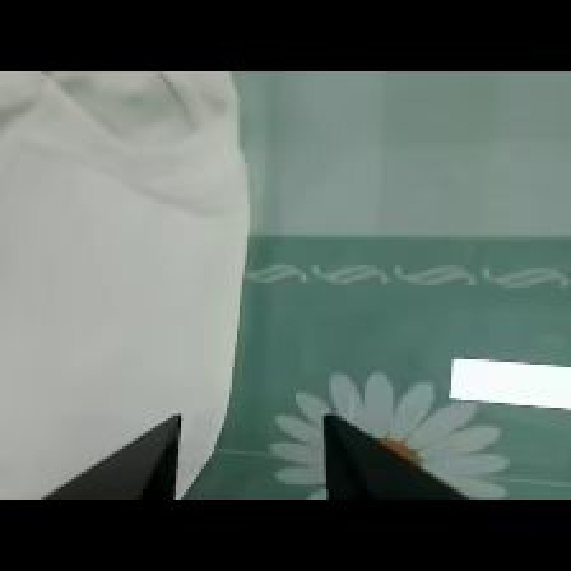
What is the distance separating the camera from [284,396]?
0.30 metres

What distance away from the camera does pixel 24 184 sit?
0.920ft

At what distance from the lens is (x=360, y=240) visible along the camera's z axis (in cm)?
25.8

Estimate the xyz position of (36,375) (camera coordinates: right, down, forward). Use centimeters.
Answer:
(-12.2, 3.3, 33.8)

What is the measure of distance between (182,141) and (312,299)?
0.09 m

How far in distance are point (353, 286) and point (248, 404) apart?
0.09 m

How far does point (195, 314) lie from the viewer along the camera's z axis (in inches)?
11.58

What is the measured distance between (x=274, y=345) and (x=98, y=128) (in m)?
0.13

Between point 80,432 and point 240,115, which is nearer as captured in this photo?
point 240,115

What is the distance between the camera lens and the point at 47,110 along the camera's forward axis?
260mm

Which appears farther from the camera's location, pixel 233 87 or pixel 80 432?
pixel 80 432

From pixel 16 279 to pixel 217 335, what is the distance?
111 millimetres

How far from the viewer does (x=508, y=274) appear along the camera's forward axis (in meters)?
0.25

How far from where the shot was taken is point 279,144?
246 mm

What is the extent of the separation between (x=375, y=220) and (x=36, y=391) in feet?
0.71

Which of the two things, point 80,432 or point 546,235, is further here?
point 80,432

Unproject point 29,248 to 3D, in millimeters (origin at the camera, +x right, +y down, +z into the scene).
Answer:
(-111, -35, 297)

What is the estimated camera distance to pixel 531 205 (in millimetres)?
237

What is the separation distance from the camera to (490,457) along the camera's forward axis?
290mm

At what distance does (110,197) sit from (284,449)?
0.530 ft

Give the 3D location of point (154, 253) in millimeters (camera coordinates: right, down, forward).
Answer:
(-45, -31, 283)
